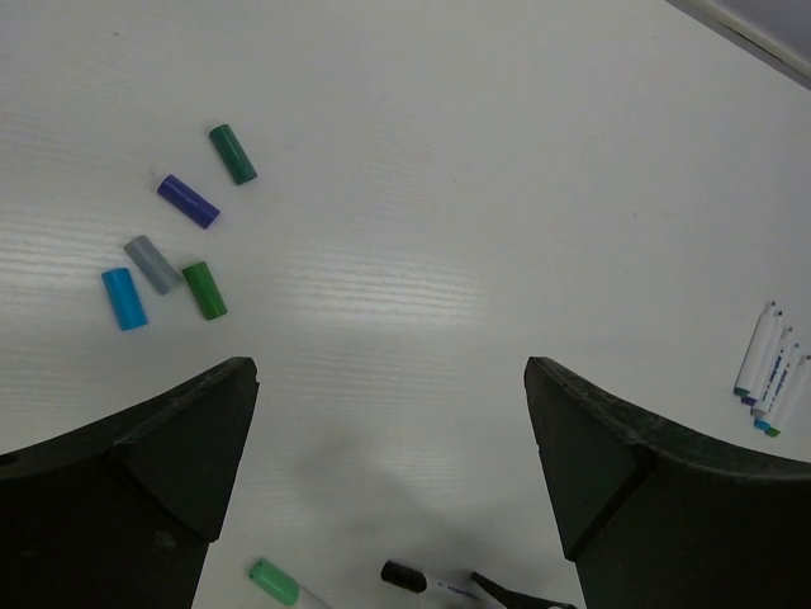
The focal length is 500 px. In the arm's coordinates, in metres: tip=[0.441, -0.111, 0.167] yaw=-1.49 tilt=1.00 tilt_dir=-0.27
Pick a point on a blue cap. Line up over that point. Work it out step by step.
Blue cap: at (124, 301)
Where the gripper would land: (276, 345)
Offset right in the image ≈ -0.075 m
Offset up in the image ≈ 0.024 m
Image right, in the arm's axes = (cos(yaw), sin(yaw)) = (cos(-1.49), sin(-1.49)) = (0.081, -0.997)
Image up, in the arm's axes = (-sin(yaw), cos(yaw)) = (0.997, 0.081)
Move = offset right · image right + offset up · image up = -0.075 · (0.081, -0.997) + 0.024 · (0.997, 0.081) = (0.018, 0.077) m
New position = tip + move = (0.441, -0.111) + (0.018, 0.077) = (0.459, -0.034) m
Length of the move = √(0.018² + 0.077²) = 0.079 m
Already lined up (within 0.02 m)? 0.079 ≥ 0.02, so no
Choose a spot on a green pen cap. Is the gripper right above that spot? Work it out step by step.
Green pen cap: at (207, 294)
Where the gripper would land: (276, 345)
Offset right in the image ≈ -0.038 m
Offset up in the image ≈ 0.028 m
Image right, in the arm's axes = (cos(yaw), sin(yaw)) = (cos(-1.49), sin(-1.49)) = (0.081, -0.997)
Image up, in the arm's axes = (-sin(yaw), cos(yaw)) = (0.997, 0.081)
Move = offset right · image right + offset up · image up = -0.038 · (0.081, -0.997) + 0.028 · (0.997, 0.081) = (0.025, 0.040) m
New position = tip + move = (0.441, -0.111) + (0.025, 0.040) = (0.466, -0.071) m
Length of the move = √(0.025² + 0.040²) = 0.047 m
Lined up (within 0.02 m)? 0.047 ≥ 0.02, so no
